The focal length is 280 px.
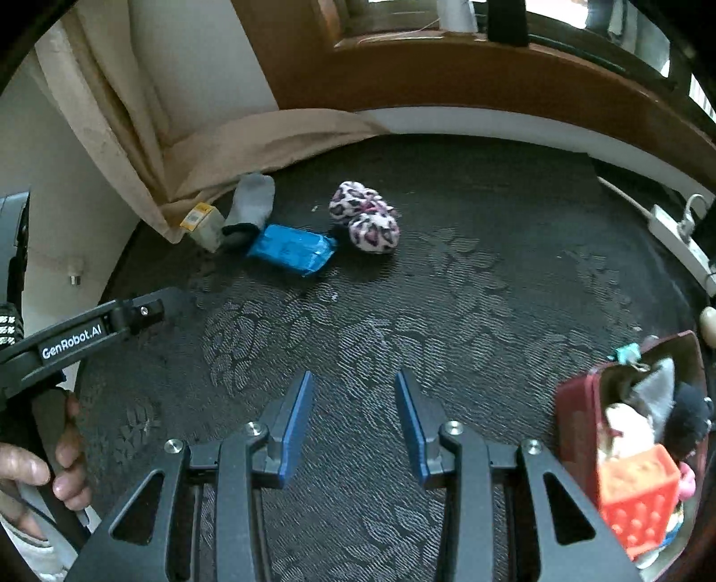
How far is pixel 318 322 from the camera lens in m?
0.242

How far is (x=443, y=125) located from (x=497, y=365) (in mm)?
359

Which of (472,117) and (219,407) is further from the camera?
(472,117)

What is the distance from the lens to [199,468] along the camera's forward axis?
0.062 metres

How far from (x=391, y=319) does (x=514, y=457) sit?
16.5 centimetres

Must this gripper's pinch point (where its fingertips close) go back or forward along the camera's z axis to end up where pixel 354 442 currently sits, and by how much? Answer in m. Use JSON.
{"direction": "forward", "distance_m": 0.060}

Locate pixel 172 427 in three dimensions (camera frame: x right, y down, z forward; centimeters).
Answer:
(-19.3, 13.0, 22.6)

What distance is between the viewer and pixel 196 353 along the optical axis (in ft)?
0.850

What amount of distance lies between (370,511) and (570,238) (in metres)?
0.314

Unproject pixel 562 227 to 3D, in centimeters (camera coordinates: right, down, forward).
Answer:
(22.4, -8.3, 22.5)

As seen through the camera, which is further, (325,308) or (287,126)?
(287,126)

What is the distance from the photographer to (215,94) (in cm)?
32.3

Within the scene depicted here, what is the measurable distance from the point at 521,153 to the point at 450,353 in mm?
298

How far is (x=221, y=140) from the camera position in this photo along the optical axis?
33.2cm

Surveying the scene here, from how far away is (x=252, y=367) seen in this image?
238 millimetres

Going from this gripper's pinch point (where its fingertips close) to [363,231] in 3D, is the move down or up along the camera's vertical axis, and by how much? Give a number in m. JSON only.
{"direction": "up", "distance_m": 0.100}

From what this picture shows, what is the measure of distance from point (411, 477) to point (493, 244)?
0.705ft

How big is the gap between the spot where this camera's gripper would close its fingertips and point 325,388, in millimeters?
93

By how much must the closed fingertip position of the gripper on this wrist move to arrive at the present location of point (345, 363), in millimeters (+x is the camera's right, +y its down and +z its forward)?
(-8, 11, 90)

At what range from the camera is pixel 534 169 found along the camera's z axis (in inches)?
10.50

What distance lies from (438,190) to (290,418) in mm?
279

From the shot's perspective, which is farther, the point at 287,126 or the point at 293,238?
the point at 287,126

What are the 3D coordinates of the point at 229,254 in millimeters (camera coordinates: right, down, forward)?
(-155, -63, 315)

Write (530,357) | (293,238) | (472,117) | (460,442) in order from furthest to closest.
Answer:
(472,117)
(293,238)
(530,357)
(460,442)

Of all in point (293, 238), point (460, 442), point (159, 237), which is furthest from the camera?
point (159, 237)

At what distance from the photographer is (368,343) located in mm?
222

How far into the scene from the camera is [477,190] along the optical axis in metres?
0.266
